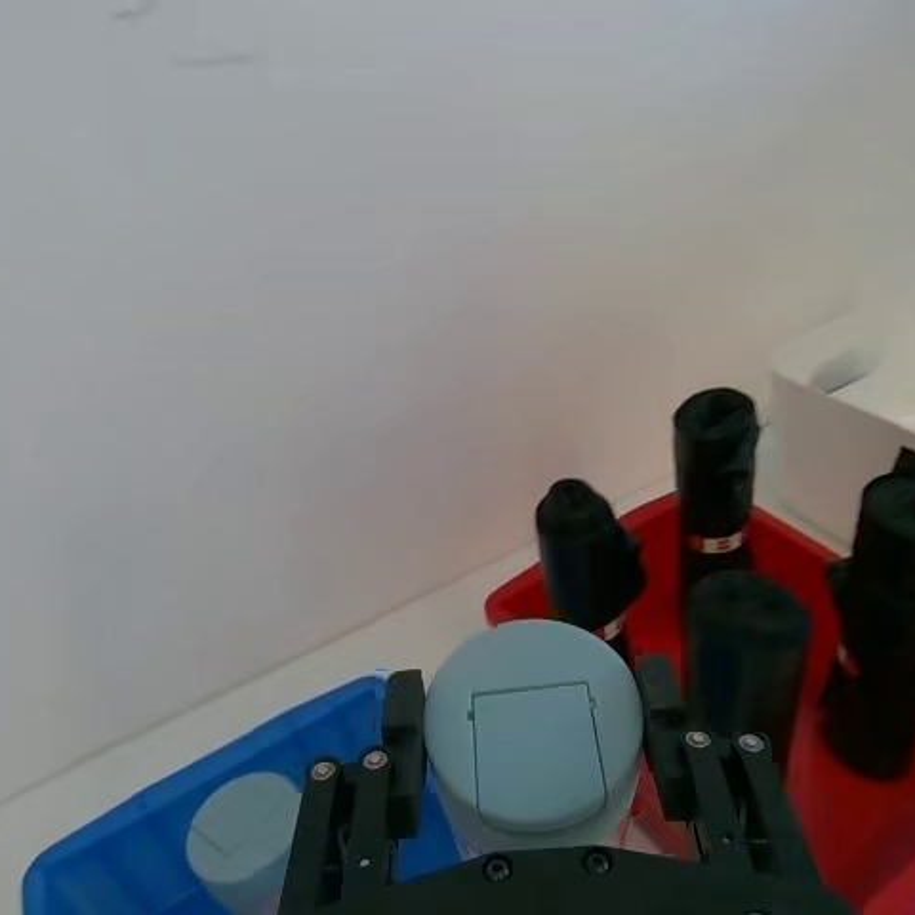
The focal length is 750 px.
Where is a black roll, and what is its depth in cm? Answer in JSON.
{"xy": [750, 628], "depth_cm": 25.7}
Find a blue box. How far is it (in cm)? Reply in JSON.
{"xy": [122, 866], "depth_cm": 34.4}
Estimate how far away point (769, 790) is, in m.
0.139
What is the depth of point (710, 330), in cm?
56.9
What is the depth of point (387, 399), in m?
0.450
